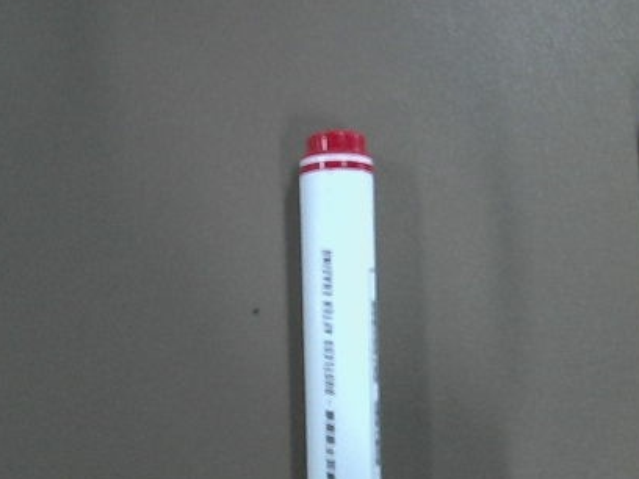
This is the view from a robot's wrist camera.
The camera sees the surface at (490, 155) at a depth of 16.3 centimetres.
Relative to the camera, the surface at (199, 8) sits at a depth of 16.6 centimetres.
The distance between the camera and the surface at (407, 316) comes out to 15.9 centimetres.
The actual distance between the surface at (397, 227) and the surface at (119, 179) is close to 6.2 centimetres.
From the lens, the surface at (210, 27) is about 16.6 centimetres away.
